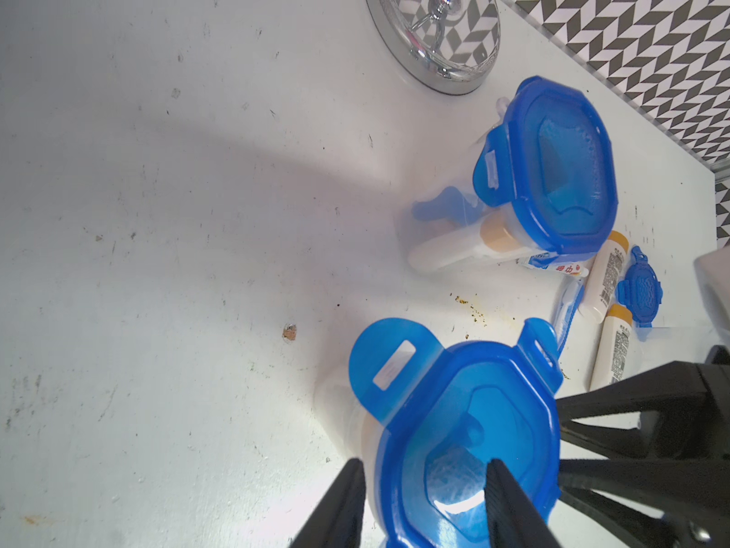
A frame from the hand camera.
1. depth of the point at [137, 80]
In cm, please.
about 22.6 cm
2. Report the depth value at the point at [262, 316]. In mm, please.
about 230 mm
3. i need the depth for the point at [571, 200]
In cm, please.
about 14.9 cm
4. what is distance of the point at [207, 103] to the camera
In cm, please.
about 23.7 cm
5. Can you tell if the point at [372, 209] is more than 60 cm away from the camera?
no
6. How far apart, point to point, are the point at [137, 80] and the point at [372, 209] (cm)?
about 16.7 cm
